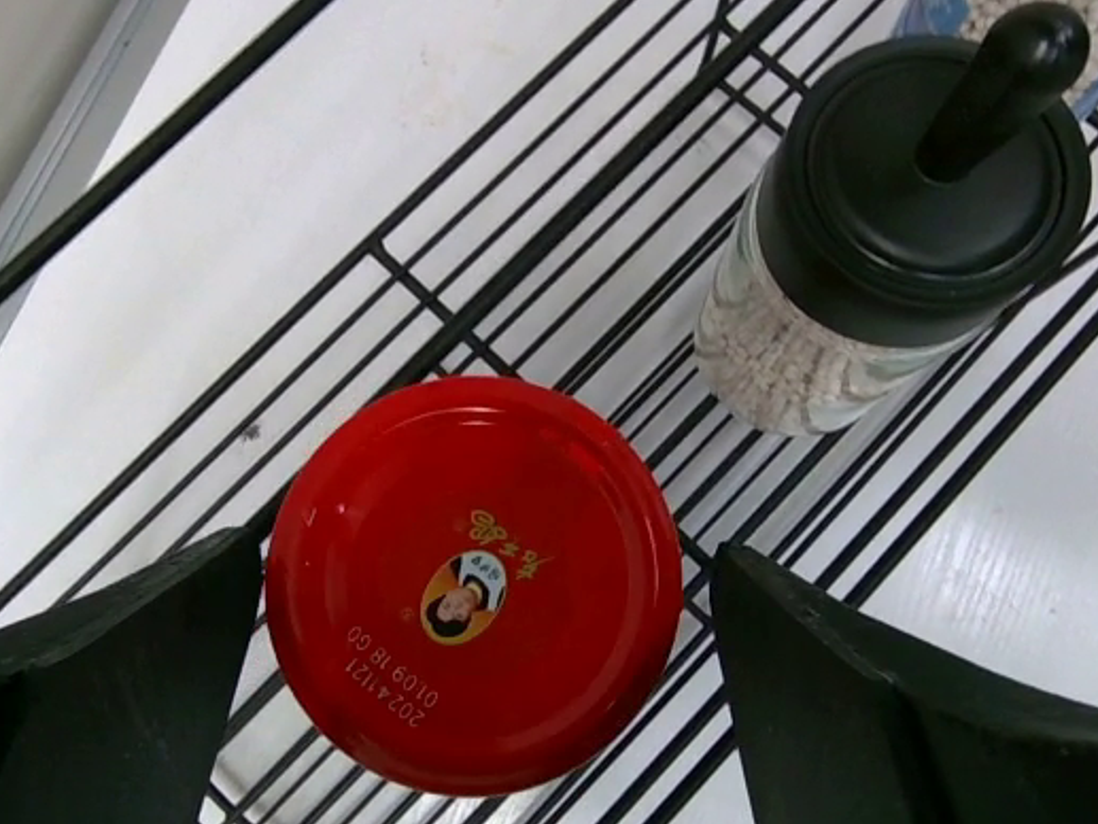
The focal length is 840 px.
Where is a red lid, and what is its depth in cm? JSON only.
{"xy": [474, 593], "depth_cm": 13.2}
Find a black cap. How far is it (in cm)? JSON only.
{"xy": [922, 198], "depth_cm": 16.4}
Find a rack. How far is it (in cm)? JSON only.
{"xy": [606, 236], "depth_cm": 43.2}
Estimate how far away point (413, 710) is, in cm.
12.9
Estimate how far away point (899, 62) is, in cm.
17.1
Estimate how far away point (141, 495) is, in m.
0.42
